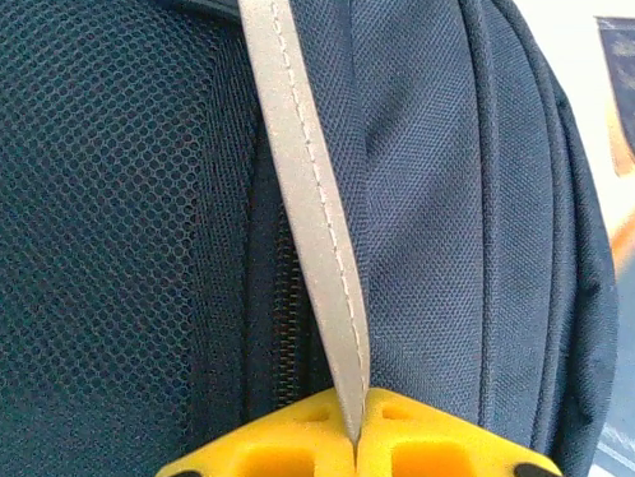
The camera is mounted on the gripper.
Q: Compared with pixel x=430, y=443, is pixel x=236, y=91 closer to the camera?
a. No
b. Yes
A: a. No
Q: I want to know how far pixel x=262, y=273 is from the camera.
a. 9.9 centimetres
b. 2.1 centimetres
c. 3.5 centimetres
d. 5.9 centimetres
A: a. 9.9 centimetres
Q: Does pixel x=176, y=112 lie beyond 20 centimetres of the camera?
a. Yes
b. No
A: b. No
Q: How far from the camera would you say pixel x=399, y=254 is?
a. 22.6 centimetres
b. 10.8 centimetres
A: b. 10.8 centimetres
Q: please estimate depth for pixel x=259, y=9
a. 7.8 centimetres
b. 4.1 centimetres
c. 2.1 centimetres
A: a. 7.8 centimetres
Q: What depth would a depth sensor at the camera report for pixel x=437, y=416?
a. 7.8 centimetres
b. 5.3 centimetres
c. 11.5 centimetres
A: a. 7.8 centimetres
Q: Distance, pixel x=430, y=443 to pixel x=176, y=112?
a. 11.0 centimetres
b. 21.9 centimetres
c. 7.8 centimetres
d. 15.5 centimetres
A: c. 7.8 centimetres
